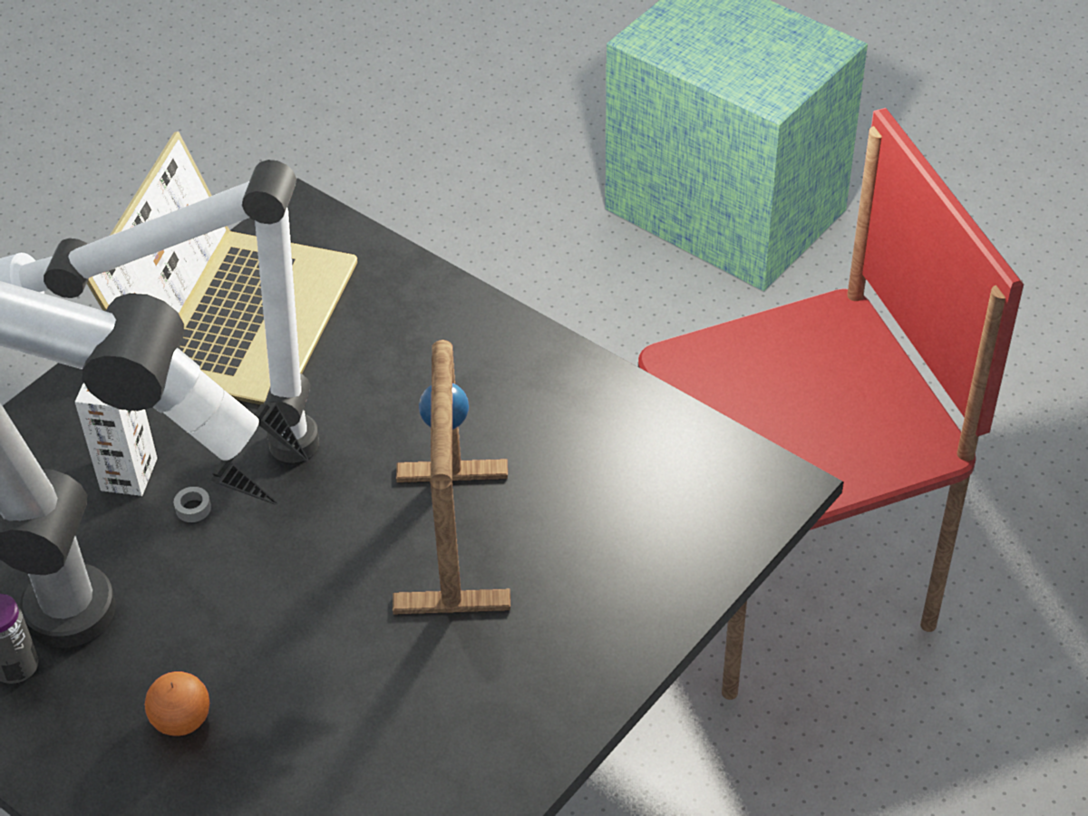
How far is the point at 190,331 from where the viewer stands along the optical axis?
3.036 m

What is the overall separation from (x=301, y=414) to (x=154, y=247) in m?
0.342

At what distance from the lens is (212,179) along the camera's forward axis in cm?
425.3

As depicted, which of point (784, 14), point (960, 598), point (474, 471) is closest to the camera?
point (474, 471)

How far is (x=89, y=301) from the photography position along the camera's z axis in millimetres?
4011

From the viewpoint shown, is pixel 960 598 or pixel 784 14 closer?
pixel 960 598

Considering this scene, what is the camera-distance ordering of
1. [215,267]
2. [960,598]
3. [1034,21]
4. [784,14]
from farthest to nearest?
1. [1034,21]
2. [784,14]
3. [960,598]
4. [215,267]

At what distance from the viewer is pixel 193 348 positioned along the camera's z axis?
3.012 m

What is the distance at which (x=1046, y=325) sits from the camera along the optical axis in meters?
3.920

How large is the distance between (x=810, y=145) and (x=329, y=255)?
3.709 ft

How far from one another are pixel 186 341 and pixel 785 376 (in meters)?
0.963

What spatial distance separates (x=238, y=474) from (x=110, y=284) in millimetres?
631

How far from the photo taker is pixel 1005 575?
350.9 centimetres

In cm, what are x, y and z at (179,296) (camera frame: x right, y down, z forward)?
(-56.4, -17.2, 305.6)

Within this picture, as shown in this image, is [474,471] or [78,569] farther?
[474,471]

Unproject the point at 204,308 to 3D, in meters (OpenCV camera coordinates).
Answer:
(-0.529, -0.155, 3.068)

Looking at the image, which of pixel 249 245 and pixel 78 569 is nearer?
pixel 78 569

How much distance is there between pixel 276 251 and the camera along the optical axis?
8.430ft

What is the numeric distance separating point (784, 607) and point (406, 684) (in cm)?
105.3

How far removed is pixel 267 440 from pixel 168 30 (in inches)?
79.82

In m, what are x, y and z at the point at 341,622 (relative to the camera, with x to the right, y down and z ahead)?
(-0.276, 0.292, 2.680)

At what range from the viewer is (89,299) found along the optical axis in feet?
13.172

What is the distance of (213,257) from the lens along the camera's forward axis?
3144mm
